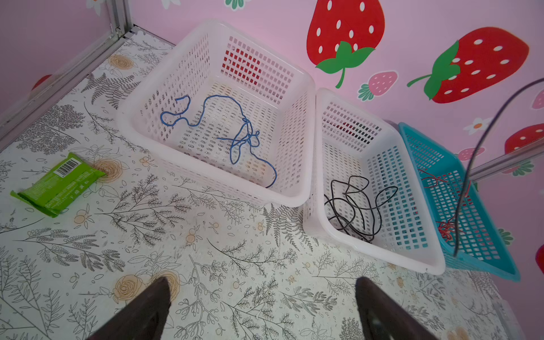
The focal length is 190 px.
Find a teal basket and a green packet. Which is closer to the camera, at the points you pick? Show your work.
Teal basket: pixel (427, 147), depth ≈ 58.5 cm
Green packet: pixel (59, 184), depth ≈ 24.2 cm
Depths: 24.2 < 58.5
Closer: green packet
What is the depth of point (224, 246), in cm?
30.1
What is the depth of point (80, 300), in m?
0.21
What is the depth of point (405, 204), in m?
0.41
